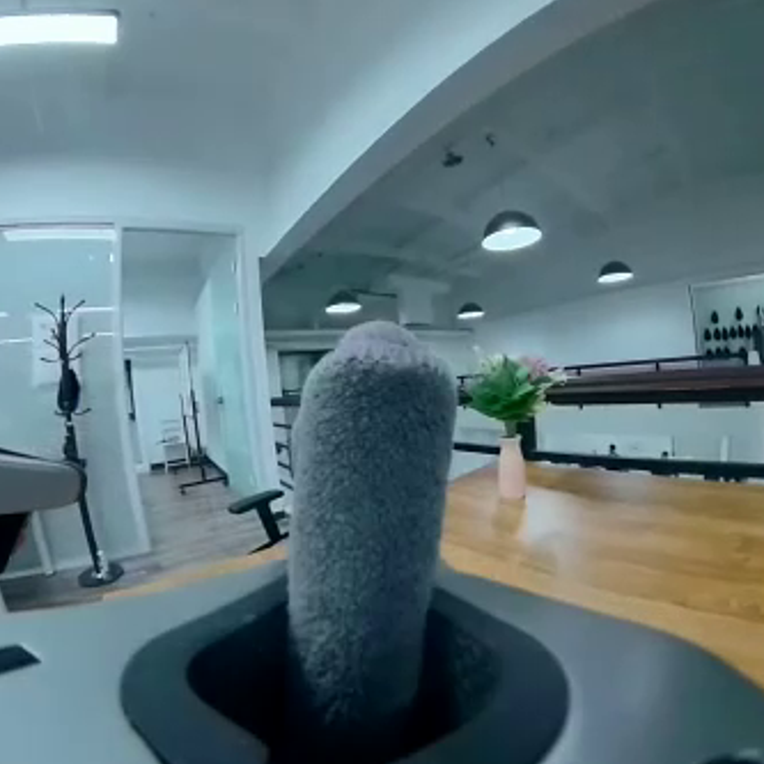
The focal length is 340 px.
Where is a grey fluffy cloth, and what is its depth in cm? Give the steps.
Pixel: (375, 425)
Edges: (291, 530), (437, 548)
Apparent size = sqrt((437 - 291)^2 + (548 - 530)^2) = 147 px
Actual size ≈ 3.2 cm
Distance = focal length * actual size / apparent size = 340 * 3.2 / 147 = 7.4 cm
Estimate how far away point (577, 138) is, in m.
2.56
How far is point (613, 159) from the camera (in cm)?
274.1
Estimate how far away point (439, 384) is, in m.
0.07
